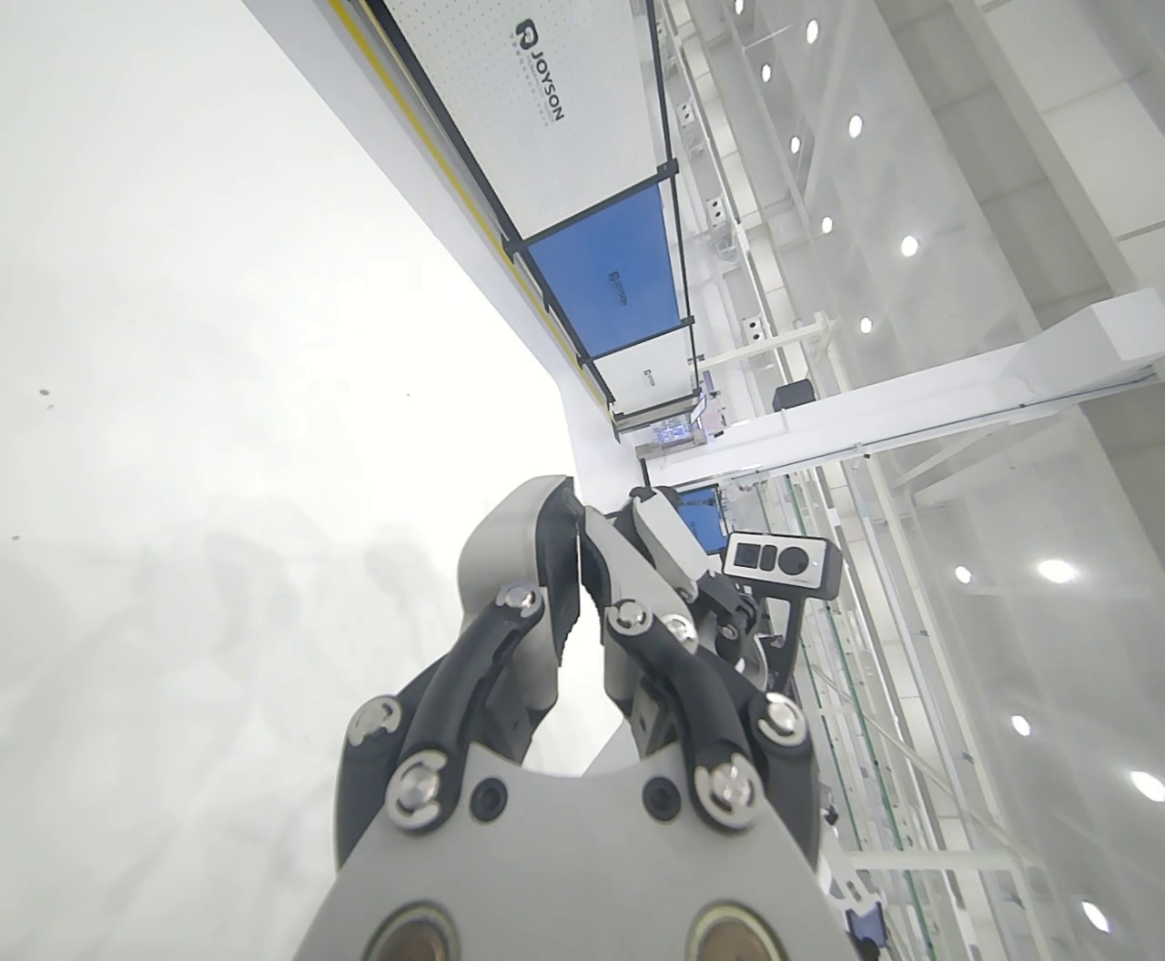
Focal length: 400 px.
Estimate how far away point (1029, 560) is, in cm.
275.7
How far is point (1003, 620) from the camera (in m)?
3.041
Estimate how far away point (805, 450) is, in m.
2.896
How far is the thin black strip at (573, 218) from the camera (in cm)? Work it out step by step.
Physical size ≈ 73.5 cm
Edges: (512, 251), (677, 165)
Size in pixels = √((677 - 512)² + (251 - 165)²) = 186 px
Distance = focal length · physical size / size in pixels = 400 · 73.5 / 186 = 158.1 cm
